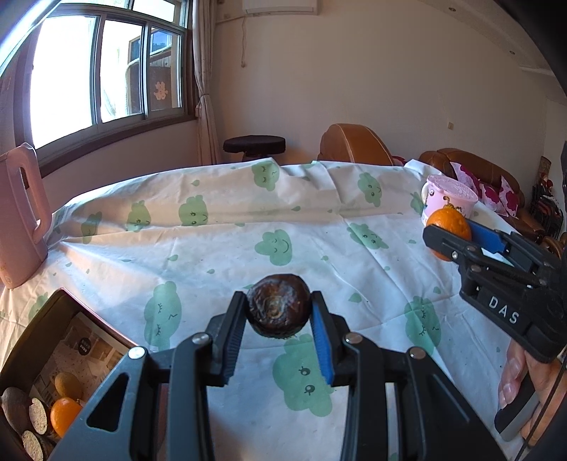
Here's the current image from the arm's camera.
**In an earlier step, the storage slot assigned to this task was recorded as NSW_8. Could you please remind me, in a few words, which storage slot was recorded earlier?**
Slot NSW_8

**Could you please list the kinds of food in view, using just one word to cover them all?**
Fruit

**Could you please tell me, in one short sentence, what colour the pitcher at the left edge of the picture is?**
The pitcher is pink.

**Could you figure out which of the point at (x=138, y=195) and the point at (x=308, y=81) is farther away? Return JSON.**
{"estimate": "point at (x=308, y=81)"}

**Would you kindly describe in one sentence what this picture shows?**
A black gripper holds a dark-brown round fruit above a cloth-covered table, with a box of fruit at the lower left and a second, hand-held gripper holding an orange on the right.

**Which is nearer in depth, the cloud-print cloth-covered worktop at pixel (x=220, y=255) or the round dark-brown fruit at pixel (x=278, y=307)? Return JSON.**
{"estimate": "round dark-brown fruit"}

